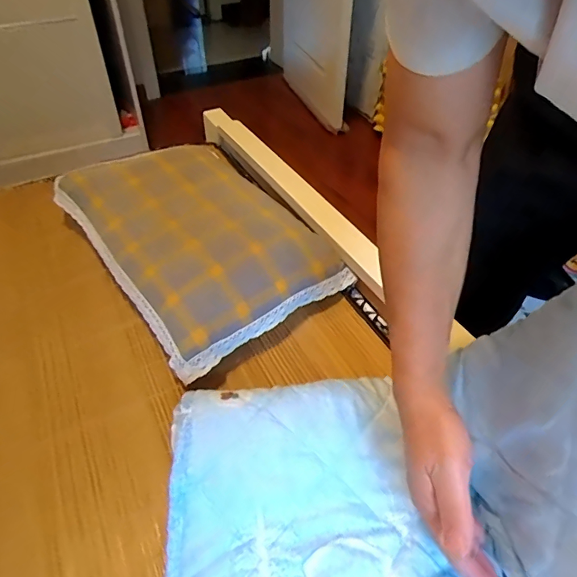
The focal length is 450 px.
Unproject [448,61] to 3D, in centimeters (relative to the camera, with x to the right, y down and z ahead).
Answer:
(10.6, -14.9, 29.8)

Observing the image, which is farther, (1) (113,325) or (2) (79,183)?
(2) (79,183)

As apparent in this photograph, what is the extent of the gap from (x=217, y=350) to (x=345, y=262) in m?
0.27

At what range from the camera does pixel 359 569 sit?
411 millimetres

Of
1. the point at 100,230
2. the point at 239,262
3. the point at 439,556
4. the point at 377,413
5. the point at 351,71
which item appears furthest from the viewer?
the point at 351,71

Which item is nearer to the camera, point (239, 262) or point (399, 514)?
point (399, 514)

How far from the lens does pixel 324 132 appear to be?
206.1cm

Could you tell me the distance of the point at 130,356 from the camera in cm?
68.8

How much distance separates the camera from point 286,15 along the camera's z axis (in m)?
2.28

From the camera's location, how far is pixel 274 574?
1.355ft

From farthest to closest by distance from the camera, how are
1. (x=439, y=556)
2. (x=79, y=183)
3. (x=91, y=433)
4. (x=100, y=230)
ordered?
(x=79, y=183) > (x=100, y=230) > (x=91, y=433) > (x=439, y=556)

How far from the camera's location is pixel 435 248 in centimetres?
40.2

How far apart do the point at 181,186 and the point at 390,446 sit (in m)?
0.58

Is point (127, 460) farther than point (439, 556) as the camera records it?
Yes

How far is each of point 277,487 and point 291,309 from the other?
11.83 inches

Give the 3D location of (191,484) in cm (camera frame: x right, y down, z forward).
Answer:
(-9.5, 19.3, 44.5)

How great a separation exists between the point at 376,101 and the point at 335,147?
0.27m

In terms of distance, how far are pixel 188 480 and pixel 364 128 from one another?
1953 mm

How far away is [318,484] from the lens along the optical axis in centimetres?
46.1

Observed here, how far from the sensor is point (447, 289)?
0.41m

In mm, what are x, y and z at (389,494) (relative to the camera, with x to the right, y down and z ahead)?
(103, 209, 459)

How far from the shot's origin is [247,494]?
451 mm

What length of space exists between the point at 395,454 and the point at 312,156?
1.71 m
